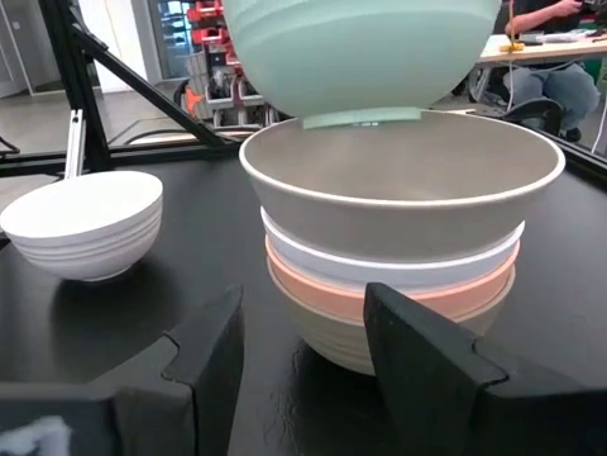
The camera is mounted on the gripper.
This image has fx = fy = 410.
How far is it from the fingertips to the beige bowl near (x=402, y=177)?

8.4 in

